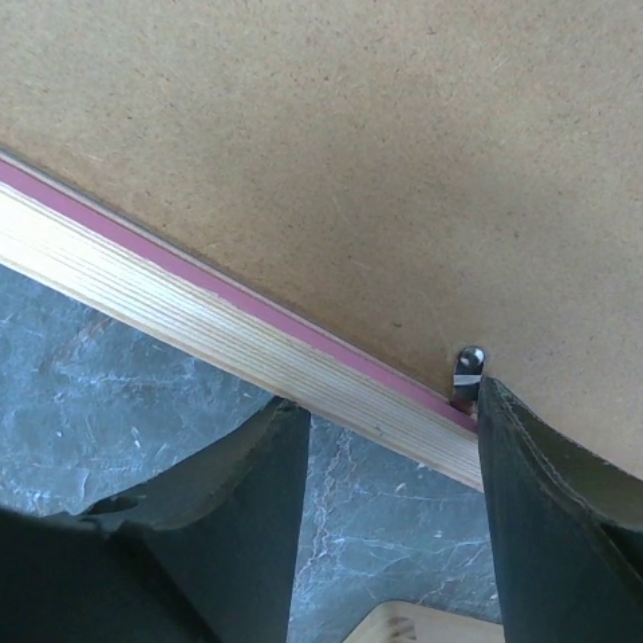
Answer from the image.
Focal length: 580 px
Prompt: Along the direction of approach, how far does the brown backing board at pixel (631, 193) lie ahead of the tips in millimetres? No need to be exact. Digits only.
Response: 21

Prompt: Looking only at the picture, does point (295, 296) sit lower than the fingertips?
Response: no

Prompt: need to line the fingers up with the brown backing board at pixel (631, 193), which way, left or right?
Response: right

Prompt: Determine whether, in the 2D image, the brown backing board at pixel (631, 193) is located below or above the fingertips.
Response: above

